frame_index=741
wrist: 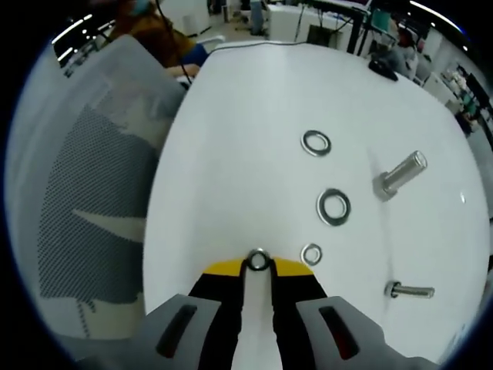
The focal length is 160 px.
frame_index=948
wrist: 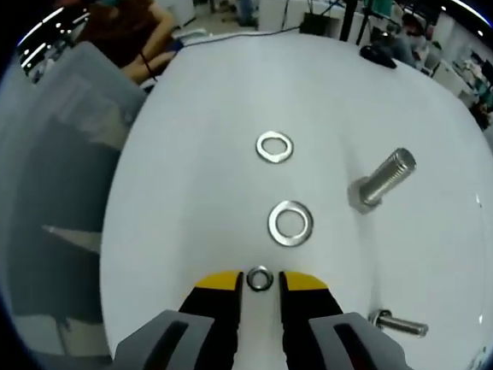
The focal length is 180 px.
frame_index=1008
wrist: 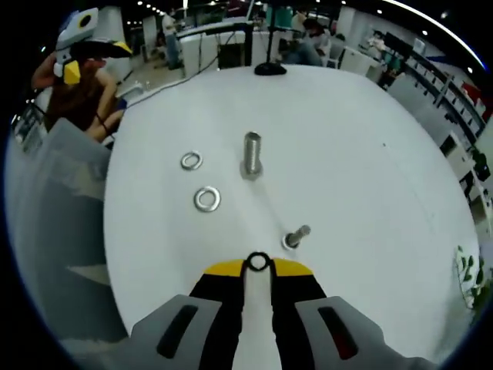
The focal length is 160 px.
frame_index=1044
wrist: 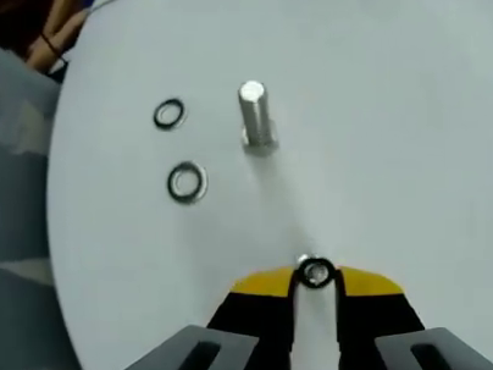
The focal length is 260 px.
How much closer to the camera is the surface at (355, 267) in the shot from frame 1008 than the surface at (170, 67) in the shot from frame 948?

10.7 centimetres

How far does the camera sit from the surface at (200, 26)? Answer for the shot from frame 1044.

about 27.8 centimetres

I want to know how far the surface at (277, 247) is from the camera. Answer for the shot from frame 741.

about 12.7 centimetres

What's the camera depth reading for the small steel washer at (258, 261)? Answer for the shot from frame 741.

about 12.3 centimetres

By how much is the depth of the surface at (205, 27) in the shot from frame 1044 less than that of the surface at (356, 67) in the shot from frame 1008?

145.4 centimetres

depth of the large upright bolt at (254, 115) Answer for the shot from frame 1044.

about 16.7 centimetres

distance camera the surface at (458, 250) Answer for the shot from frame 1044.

about 16.2 centimetres

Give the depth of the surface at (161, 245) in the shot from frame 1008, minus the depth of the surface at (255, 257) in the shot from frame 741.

4.8 centimetres

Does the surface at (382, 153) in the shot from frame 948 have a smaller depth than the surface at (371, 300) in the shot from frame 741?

no

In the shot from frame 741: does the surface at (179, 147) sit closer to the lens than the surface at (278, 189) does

no

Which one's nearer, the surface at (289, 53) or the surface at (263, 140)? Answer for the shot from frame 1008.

the surface at (263, 140)

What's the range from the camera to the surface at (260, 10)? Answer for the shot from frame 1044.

about 27.5 centimetres

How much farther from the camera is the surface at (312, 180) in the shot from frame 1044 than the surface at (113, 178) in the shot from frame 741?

6.7 centimetres

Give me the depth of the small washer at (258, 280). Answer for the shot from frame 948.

about 11.8 centimetres

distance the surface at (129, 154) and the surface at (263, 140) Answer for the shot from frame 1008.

about 25.8 centimetres

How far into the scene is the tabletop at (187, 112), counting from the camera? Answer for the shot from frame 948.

about 19.9 centimetres

